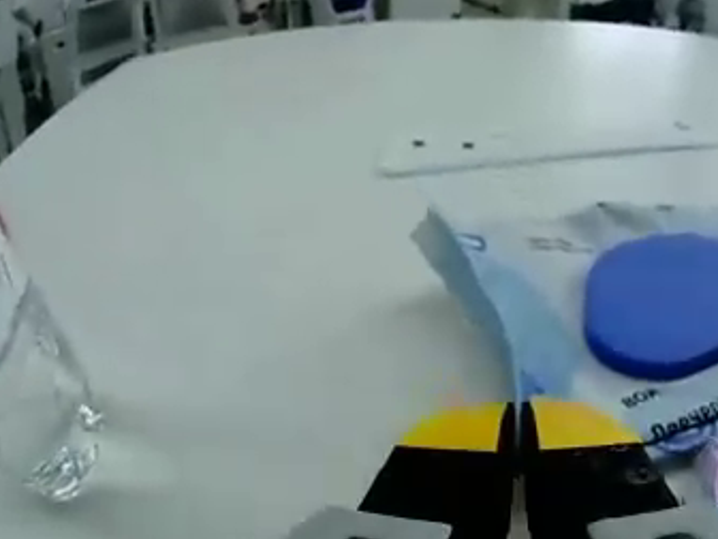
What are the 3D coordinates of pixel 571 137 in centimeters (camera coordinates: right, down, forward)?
(15.2, -9.5, 29.2)

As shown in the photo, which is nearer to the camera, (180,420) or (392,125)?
(180,420)

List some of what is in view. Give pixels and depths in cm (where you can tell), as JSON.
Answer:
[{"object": "clear plastic packet", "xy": [684, 304]}, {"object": "white power strip", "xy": [556, 144], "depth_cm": 28.3}, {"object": "white table", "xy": [268, 240], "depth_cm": 22.9}]

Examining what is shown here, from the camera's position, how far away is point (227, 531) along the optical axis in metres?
0.118

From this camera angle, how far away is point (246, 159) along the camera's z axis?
30.7 cm

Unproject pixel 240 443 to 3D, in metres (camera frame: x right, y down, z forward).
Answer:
(-0.043, 0.058, 0.142)

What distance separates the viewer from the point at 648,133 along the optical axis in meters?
0.289

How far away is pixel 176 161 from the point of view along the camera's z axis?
321mm

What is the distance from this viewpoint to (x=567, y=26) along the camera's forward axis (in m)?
0.674

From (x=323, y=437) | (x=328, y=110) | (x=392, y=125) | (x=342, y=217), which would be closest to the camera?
(x=323, y=437)

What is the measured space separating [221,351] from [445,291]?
3.78 inches

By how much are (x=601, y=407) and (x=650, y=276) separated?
0.214ft

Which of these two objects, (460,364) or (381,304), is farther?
(381,304)

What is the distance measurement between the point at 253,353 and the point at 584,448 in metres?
0.125

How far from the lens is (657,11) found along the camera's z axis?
1.819m

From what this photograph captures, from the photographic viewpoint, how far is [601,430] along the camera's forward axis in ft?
0.282

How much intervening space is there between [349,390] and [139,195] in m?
0.216

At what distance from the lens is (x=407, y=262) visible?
0.669 feet
